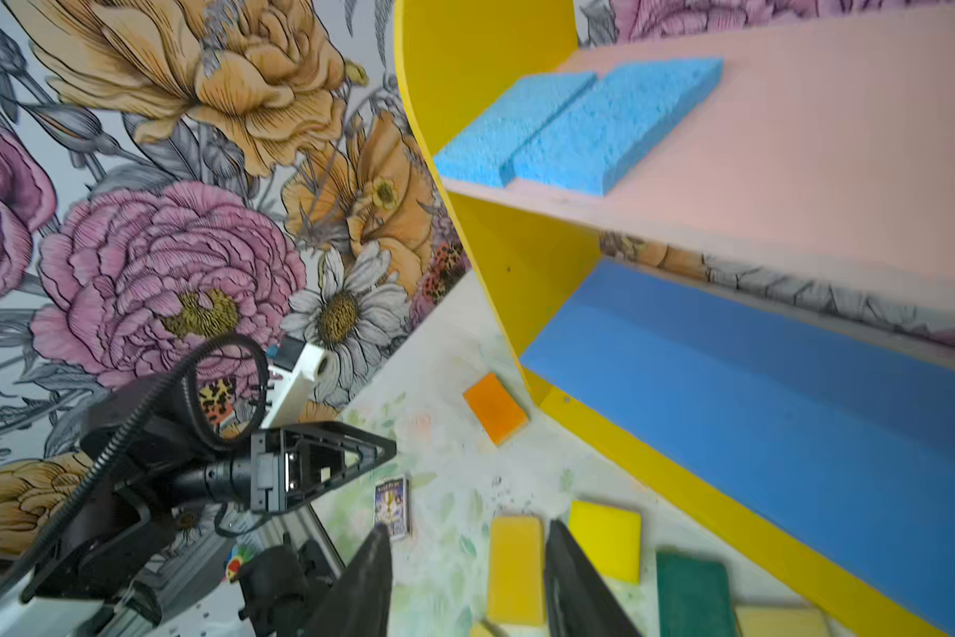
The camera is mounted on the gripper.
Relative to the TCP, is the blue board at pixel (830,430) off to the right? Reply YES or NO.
YES.

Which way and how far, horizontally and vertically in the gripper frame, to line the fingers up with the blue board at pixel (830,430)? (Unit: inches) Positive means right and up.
13.1, -5.0

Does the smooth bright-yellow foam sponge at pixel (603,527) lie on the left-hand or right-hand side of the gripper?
right

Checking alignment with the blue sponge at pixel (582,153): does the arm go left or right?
right

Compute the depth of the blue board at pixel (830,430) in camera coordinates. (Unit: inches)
12.7

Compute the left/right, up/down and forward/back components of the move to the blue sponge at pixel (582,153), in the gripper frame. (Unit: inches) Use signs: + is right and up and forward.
2.9, 3.3, 7.2

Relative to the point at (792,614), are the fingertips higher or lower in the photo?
Higher.

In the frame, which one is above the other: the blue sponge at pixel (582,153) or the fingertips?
The blue sponge at pixel (582,153).

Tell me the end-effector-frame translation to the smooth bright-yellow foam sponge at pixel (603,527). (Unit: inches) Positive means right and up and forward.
6.8, -12.2, 9.2

